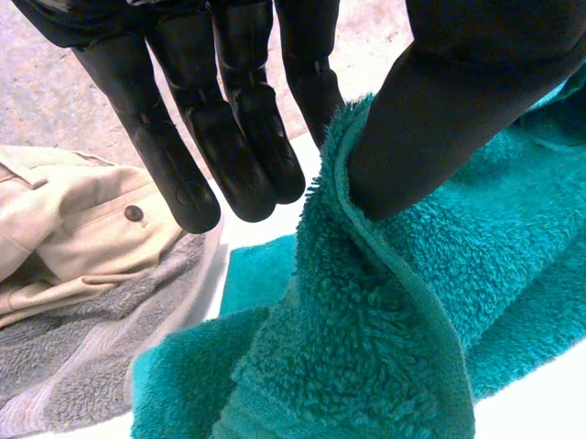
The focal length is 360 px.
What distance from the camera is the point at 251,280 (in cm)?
28.2

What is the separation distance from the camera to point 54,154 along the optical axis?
1.033ft

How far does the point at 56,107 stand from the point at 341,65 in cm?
51.0

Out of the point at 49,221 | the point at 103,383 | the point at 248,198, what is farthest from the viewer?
the point at 49,221

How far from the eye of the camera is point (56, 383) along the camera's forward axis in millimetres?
214

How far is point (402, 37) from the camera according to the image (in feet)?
2.50

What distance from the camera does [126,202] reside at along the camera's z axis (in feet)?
1.05

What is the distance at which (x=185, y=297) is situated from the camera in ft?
0.86

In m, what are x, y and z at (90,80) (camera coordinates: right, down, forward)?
(-0.311, -0.217, 0.545)

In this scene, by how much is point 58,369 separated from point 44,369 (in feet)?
0.04

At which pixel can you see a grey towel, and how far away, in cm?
(74,358), 25.3 cm

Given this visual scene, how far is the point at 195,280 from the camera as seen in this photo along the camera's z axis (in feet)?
0.95

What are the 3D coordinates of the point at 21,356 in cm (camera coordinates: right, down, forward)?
(-18.9, 9.3, 24.7)

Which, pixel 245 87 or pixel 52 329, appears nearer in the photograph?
pixel 245 87

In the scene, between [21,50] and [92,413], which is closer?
[92,413]

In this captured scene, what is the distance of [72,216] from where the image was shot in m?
0.27

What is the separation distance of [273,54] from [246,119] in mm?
584

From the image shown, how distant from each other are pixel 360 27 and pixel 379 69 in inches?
3.66
